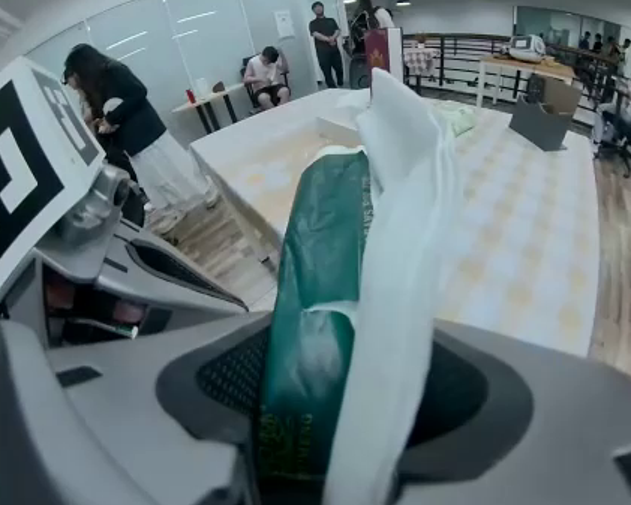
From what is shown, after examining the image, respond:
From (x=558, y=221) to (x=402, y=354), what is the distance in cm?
39.6

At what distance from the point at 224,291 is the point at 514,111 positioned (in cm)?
76.0

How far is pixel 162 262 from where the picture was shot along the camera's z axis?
0.16 m

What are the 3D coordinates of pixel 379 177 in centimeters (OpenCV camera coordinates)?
(3.1, -3.6, 10.4)

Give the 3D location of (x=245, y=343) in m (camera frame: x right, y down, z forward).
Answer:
(-0.027, 0.035, 0.087)

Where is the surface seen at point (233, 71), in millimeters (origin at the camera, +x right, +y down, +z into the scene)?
(-1382, -2716, 2772)

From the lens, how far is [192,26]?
6.773 ft

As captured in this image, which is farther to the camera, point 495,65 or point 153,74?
point 153,74

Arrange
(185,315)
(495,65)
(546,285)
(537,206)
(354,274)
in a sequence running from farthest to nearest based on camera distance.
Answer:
(495,65) → (537,206) → (546,285) → (185,315) → (354,274)

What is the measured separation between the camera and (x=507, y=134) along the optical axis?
0.42 m

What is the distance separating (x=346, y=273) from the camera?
0.10 metres

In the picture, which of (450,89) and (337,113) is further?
(450,89)

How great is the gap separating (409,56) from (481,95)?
118.7 centimetres

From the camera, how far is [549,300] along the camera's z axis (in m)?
0.19

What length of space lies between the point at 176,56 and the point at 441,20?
5.12m

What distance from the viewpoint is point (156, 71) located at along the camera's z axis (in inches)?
87.02

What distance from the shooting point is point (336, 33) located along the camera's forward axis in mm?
2554

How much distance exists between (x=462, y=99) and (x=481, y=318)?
153.38 inches

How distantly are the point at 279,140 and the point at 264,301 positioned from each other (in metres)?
0.85

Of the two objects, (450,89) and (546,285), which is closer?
(546,285)

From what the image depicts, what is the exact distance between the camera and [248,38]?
8.408 ft

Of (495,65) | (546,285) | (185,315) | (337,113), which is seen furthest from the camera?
(495,65)

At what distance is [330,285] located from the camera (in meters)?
0.10
